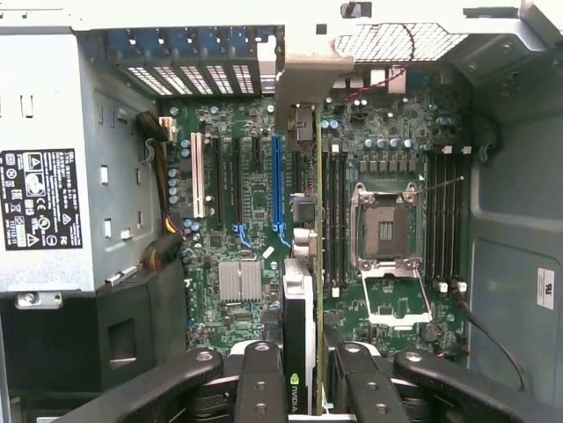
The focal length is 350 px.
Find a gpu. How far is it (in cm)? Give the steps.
Position in the image: (299, 300)
Edges: (283, 336), (315, 335)
Size in the image = √((315 - 283)² + (336 - 335)²) = 32 px
True size ≈ 1.1 cm
Distance = focal length × true size / size in the image = 350 × 1.1 / 32 = 12.0 cm
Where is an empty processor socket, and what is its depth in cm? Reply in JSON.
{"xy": [386, 231], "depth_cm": 37.2}
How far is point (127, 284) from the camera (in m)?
0.254
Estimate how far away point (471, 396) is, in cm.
8.2
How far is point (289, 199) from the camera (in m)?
0.367
